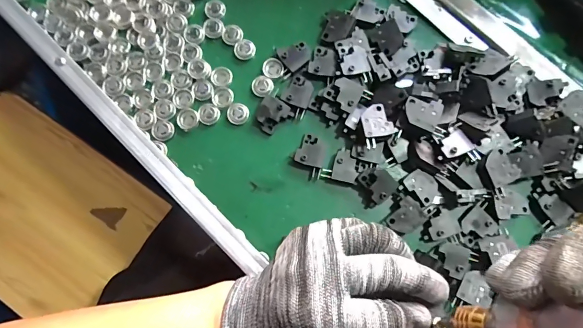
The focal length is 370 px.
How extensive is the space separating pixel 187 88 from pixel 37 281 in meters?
0.44

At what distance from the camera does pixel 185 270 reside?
1.205ft

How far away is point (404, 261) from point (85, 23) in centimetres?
32.6

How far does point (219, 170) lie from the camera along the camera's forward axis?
308 mm

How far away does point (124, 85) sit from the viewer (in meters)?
0.32

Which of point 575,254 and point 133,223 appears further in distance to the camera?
point 133,223

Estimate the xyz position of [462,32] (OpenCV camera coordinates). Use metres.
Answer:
(0.150, -0.116, 0.324)

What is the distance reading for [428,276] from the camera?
20.9 cm

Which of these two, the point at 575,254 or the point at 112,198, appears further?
the point at 112,198

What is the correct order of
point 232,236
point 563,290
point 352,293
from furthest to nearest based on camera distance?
point 232,236 → point 352,293 → point 563,290

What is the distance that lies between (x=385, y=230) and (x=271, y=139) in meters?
0.13

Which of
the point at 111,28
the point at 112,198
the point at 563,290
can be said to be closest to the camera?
the point at 563,290

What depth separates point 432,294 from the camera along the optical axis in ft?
0.69

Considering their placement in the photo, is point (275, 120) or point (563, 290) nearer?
point (563, 290)

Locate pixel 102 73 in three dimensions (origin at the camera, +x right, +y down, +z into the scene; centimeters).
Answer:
(-16.3, -7.8, 31.7)

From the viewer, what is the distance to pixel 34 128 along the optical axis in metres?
0.51

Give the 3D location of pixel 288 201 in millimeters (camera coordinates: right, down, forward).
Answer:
(-3, 31, 301)

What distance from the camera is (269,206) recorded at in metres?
0.30

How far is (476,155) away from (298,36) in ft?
0.59

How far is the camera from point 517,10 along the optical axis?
1.083 ft

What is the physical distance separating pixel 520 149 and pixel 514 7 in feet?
0.45

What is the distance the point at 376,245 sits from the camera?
21.3cm

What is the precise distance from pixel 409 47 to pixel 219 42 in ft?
0.55
